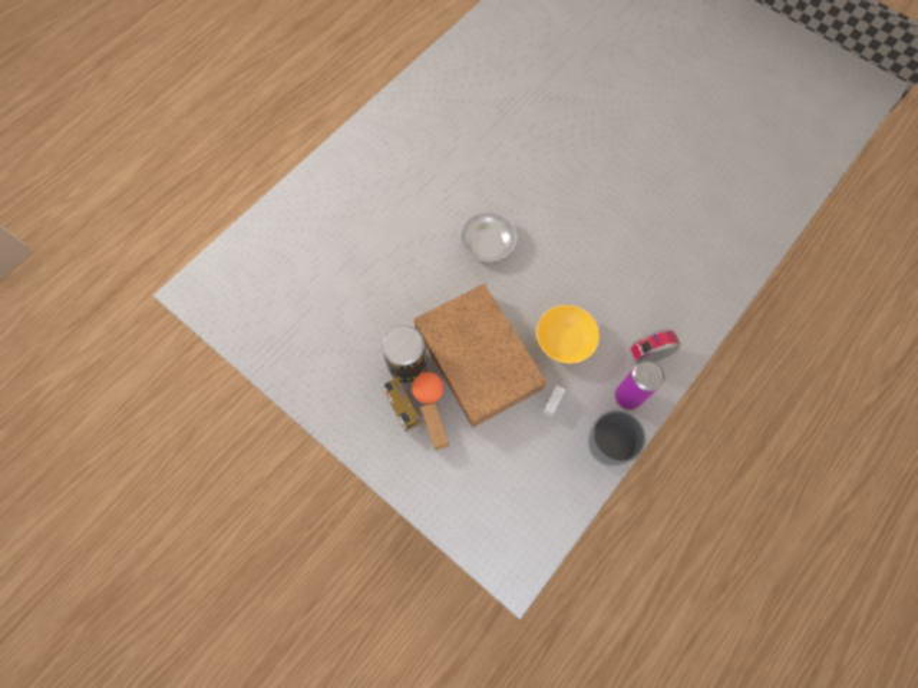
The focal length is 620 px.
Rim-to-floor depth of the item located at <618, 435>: 6 centimetres
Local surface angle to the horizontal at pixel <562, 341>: 0 deg
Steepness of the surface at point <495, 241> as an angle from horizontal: 1 deg
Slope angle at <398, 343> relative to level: 0 deg
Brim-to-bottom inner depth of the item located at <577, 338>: 3 centimetres
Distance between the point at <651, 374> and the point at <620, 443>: 16 centimetres
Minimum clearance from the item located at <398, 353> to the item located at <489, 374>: 1 centimetre
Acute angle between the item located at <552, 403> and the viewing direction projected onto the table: 28 deg
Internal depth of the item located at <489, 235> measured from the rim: 3 centimetres
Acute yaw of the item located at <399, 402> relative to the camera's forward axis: 29 deg
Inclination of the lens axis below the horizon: 69 deg
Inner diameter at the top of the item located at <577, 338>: 11 centimetres
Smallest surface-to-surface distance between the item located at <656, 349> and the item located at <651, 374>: 3 centimetres
